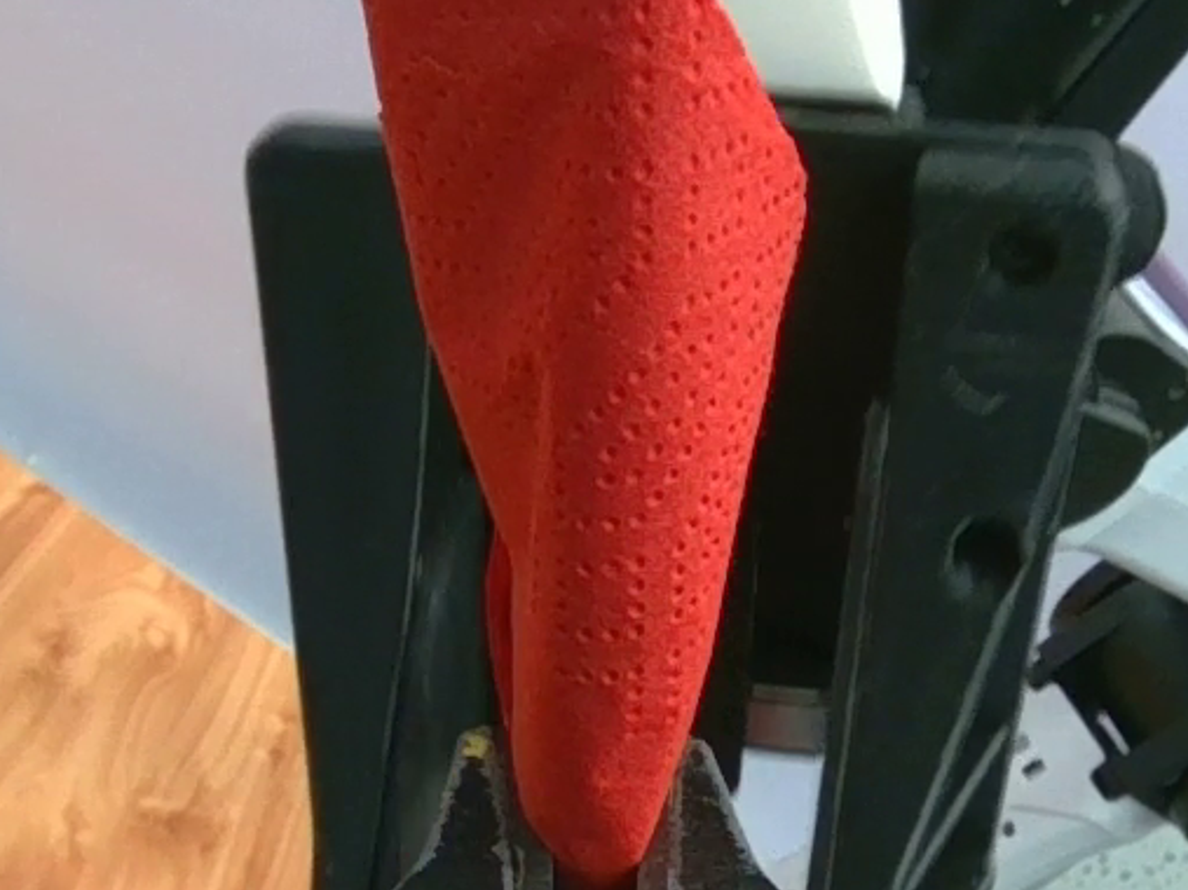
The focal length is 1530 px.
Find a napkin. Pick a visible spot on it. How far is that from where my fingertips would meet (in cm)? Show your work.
Where the fingertips would meet: pixel (601, 780), depth ≈ 14.9 cm
Napkin: pixel (586, 256), depth ≈ 10.5 cm
Ahead = object depth - fingertip depth = 10.5 - 14.9 = -4.4 cm
Right of the fingertips ≈ -0.1 cm
Down from the fingertips ≈ -4.2 cm
Distance = √(ahead² + right² + down²) = √((-4.4)² + (-0.1)² + (-4.2)²) = 6.1 cm
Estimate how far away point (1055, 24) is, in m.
0.23
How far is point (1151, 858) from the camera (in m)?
2.58
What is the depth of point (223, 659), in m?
0.79
